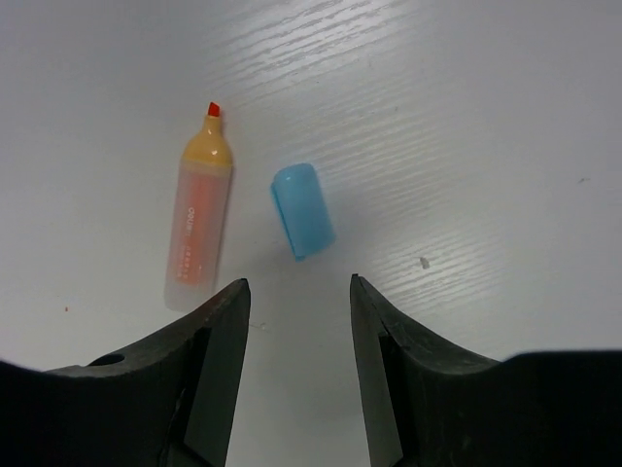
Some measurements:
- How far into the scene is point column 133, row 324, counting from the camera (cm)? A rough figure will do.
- Roughly 21 centimetres from the viewpoint.
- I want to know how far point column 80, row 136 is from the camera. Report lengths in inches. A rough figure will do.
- Point column 80, row 136 sits about 7 inches away.
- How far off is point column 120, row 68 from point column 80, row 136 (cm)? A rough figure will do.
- Somewhere around 4 centimetres.
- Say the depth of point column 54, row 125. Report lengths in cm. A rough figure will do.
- The camera is 18 centimetres from point column 54, row 125.
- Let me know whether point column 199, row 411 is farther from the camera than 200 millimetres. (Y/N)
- N
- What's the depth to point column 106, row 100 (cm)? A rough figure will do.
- 18 centimetres, roughly.
